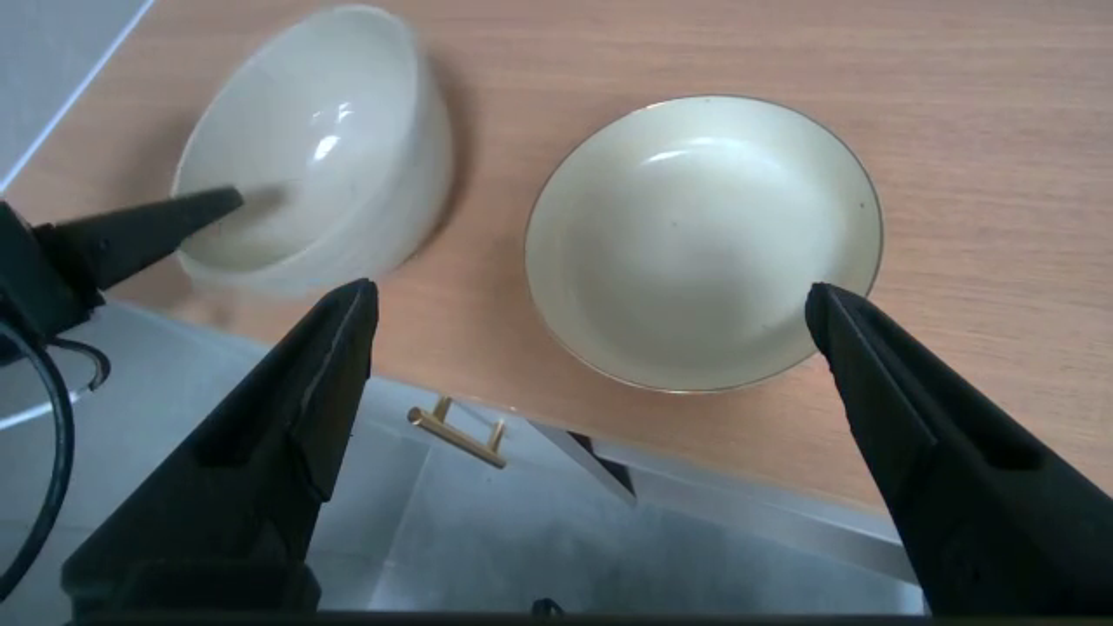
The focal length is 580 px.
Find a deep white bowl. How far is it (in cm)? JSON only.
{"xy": [322, 157], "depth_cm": 39.8}
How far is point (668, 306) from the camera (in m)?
0.278
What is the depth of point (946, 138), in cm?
28.8
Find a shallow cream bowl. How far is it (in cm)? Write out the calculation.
Pixel: (705, 235)
Opposite edges: (526, 244), (880, 244)
Size in pixels = 880 − 526 = 354 px
Actual size ≈ 16.9 cm
Depth = focal length × actual size / size in pixels = 580 × 16.9 / 354 = 27.7 cm
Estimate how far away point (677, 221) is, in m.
0.298
